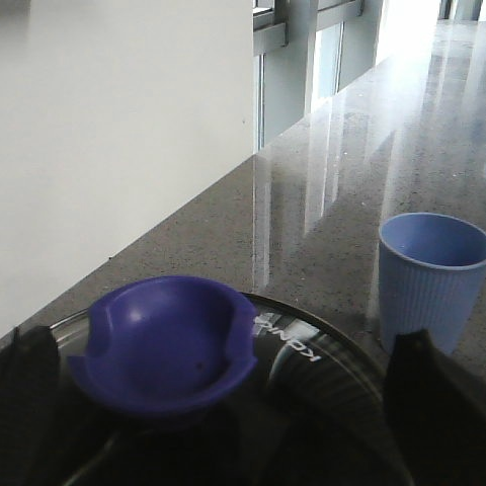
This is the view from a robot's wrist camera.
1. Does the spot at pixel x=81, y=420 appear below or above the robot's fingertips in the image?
below
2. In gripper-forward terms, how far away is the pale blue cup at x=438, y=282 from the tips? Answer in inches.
8.3
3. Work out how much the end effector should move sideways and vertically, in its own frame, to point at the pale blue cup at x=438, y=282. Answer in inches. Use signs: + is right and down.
(5.9, 3.5)
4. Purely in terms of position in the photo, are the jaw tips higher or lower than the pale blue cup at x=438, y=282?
lower
